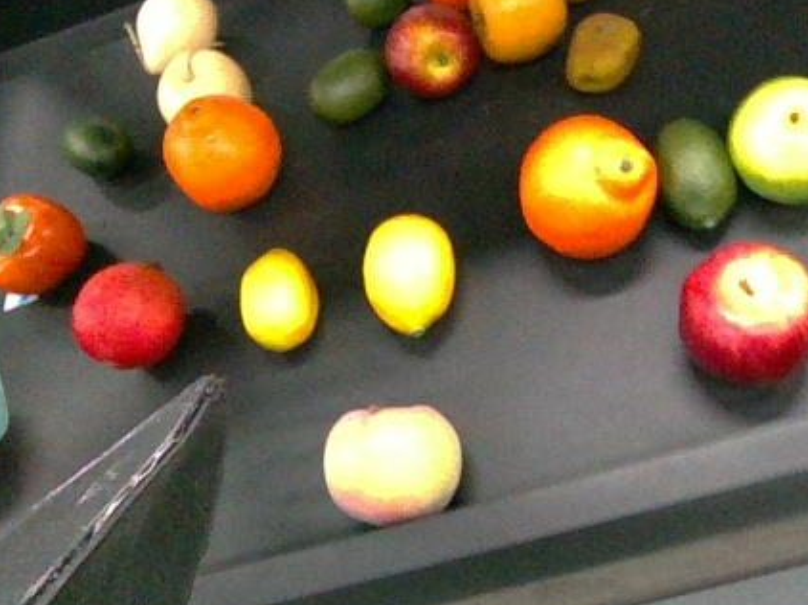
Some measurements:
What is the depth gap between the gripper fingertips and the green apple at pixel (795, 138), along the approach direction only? Approx. 38.1 centimeters
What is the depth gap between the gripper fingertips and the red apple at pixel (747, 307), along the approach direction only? Approx. 27.6 centimeters
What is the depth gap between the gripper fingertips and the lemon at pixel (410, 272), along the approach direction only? Approx. 36.6 centimeters
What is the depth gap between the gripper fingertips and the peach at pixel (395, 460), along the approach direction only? Approx. 23.8 centimeters
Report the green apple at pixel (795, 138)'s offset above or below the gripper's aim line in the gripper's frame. Down 12.1 centimeters
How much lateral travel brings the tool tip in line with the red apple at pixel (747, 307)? Right 14.7 centimeters
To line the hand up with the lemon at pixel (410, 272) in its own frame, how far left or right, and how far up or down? Left 5.0 centimeters, then down 21.4 centimeters
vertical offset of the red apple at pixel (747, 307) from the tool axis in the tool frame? Down 17.9 centimeters
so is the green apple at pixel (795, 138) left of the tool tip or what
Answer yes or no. No
